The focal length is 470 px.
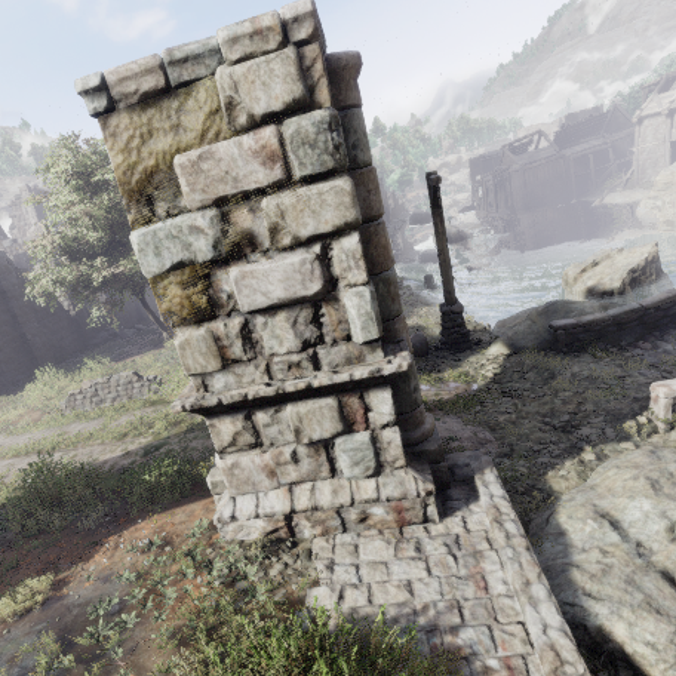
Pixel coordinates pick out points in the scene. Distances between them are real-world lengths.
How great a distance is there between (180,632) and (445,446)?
17.2 ft

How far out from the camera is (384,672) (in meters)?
4.30

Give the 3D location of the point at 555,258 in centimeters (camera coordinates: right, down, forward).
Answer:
(1509, -549, 3547)

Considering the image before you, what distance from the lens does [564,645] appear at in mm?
4319

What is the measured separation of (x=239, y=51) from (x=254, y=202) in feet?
4.67

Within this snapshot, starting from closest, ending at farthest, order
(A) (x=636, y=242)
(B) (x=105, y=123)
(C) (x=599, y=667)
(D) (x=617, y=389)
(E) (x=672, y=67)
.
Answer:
(C) (x=599, y=667) < (B) (x=105, y=123) < (D) (x=617, y=389) < (A) (x=636, y=242) < (E) (x=672, y=67)

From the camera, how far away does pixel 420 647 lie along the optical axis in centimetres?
422

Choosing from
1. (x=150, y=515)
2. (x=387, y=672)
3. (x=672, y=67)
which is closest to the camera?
(x=387, y=672)

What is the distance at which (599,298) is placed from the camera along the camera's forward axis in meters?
18.2

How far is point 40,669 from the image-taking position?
472cm

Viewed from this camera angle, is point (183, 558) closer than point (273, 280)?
No

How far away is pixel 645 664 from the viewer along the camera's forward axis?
14.8 feet

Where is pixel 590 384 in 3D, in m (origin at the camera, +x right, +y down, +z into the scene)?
(4.92, 0.95, 9.82)

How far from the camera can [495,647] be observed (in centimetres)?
451

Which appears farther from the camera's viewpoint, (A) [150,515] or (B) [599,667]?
(A) [150,515]

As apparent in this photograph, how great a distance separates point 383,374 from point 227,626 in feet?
11.1

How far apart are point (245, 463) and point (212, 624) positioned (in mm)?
1973

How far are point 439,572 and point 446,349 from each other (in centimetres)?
888

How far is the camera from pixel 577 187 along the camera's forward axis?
215 feet

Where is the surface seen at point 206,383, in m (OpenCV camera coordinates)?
(-1.73, 0.59, 6.01)

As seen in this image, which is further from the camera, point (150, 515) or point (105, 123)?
point (150, 515)

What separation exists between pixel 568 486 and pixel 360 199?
207 inches

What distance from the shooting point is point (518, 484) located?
7548 millimetres
